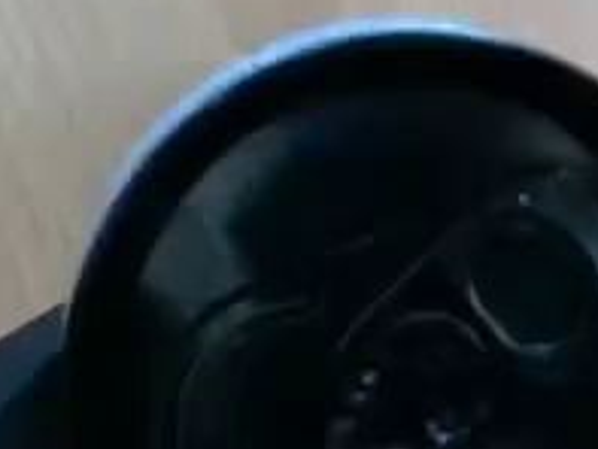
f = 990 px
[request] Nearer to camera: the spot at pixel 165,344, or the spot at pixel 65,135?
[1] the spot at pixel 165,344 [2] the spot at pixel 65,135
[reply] 1
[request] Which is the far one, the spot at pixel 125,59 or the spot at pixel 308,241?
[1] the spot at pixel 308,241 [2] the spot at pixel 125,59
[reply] 2
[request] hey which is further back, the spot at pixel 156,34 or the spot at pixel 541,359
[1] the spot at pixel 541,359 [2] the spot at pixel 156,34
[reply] 2
